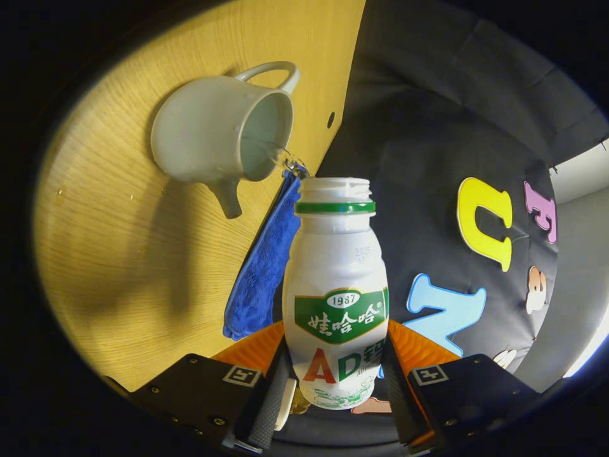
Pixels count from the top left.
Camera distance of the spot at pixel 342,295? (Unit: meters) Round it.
0.08
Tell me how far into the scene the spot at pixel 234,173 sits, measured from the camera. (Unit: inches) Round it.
4
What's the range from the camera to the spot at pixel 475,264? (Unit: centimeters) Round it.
44
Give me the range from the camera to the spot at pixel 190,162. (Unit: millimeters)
103
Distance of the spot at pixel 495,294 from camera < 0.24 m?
No
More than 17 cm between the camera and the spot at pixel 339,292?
No
